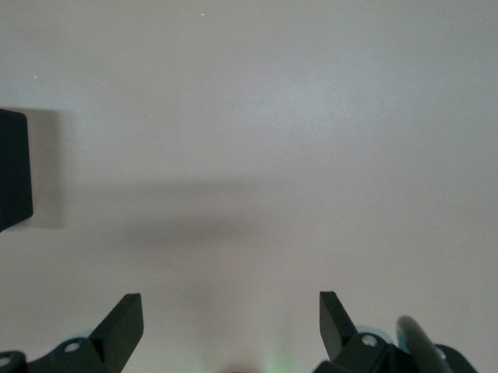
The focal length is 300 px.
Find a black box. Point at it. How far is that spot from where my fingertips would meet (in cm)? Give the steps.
Where the fingertips would meet: pixel (231, 297), depth ≈ 16.4 cm
Black box: pixel (16, 194), depth ≈ 58.3 cm
Ahead = object depth − fingertip depth = 58.3 − 16.4 = 41.9 cm
Right of the fingertips ≈ -44.7 cm
Down from the fingertips ≈ -4.6 cm
Total distance = √(ahead² + right² + down²) = √(41.9² + (-44.7)² + (-4.6)²) = 61.4 cm
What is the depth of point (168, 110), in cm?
60.7
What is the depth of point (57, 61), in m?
0.597
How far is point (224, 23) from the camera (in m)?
0.576
